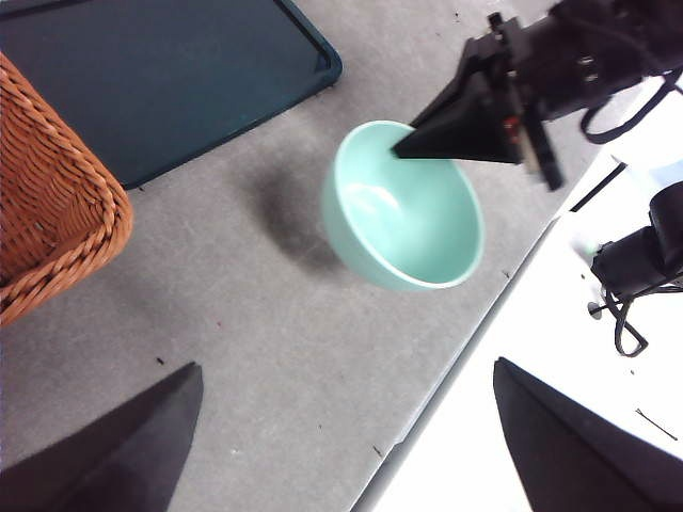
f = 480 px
Relative to the tray at (x=161, y=75), the gripper is on the right.
Best lateral move for the gripper to line up with the bowl at (x=406, y=219): right.
Toward the bowl at (x=406, y=219), the tray at (x=161, y=75) must move in the image in this vertical direction: down.
